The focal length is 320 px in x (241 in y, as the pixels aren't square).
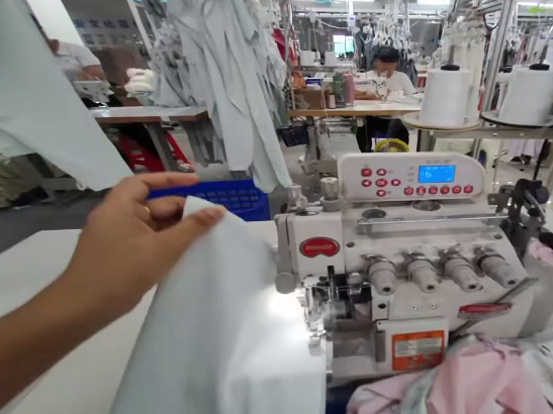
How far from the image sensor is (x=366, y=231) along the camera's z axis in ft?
0.954

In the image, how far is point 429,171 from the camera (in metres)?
0.303

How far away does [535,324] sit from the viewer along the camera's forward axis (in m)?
0.309

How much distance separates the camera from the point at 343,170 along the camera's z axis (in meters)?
0.319

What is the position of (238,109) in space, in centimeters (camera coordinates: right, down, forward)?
(-9.4, -35.7, 96.2)

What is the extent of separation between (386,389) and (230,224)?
0.256 m

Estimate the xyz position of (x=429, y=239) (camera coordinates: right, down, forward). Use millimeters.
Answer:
(136, 40, 268)

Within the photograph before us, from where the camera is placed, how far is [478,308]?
0.287 m

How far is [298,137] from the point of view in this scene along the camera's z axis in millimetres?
2302

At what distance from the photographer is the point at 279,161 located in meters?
1.083

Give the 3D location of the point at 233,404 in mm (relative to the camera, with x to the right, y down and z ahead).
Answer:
(-28, 199, 273)

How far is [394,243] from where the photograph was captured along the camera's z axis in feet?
0.904

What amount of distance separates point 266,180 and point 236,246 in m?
0.832

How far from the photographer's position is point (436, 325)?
28.1 centimetres
